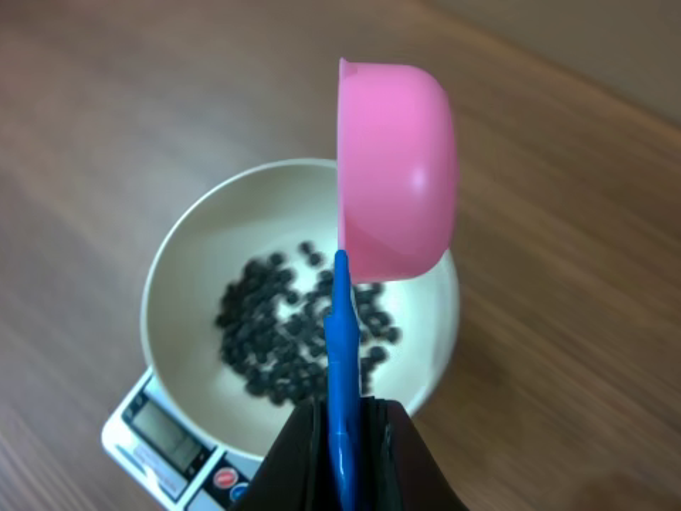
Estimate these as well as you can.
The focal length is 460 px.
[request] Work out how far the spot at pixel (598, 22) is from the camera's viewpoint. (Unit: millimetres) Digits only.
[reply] 430
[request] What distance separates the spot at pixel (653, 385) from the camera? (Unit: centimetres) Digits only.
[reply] 31.2
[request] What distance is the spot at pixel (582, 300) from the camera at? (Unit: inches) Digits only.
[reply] 13.3
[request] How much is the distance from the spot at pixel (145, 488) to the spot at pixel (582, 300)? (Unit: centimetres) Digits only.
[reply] 33.7
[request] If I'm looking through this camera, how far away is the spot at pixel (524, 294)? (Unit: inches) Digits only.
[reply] 13.4
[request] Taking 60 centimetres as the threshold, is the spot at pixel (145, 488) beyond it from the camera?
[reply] No
